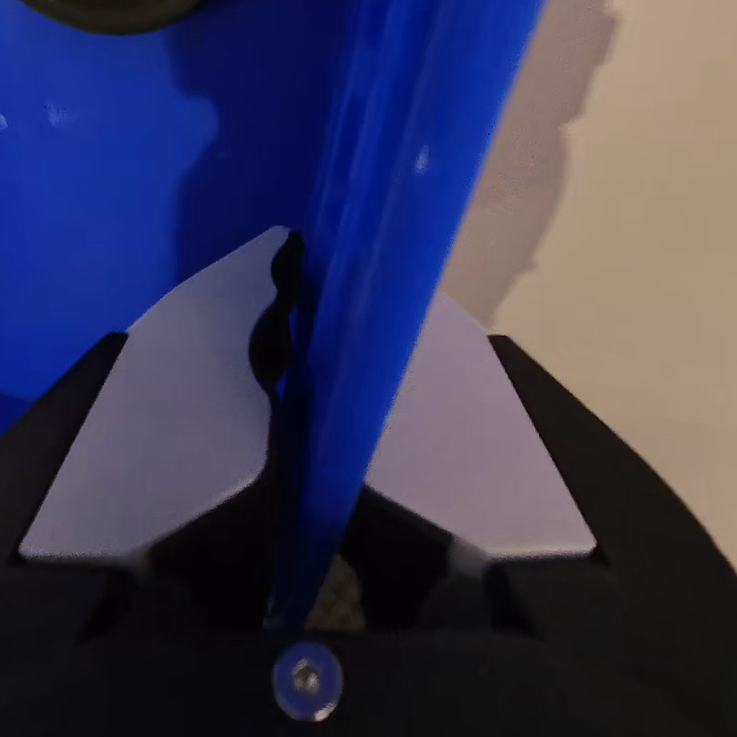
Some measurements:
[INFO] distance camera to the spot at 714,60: 12.1 cm
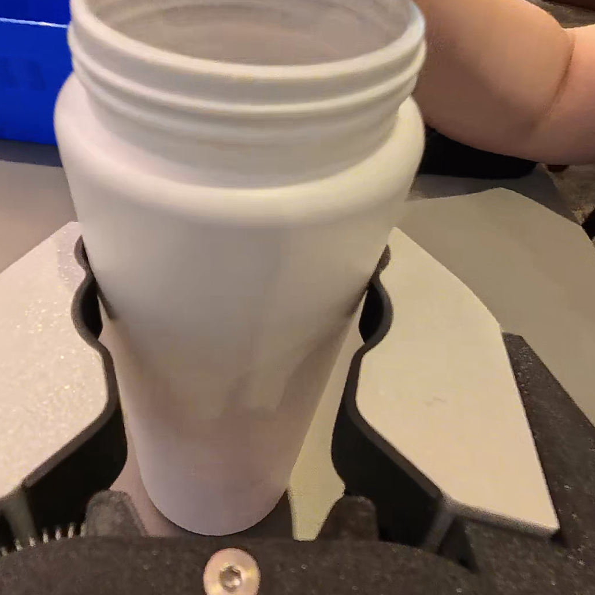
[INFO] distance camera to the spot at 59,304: 8.8 cm
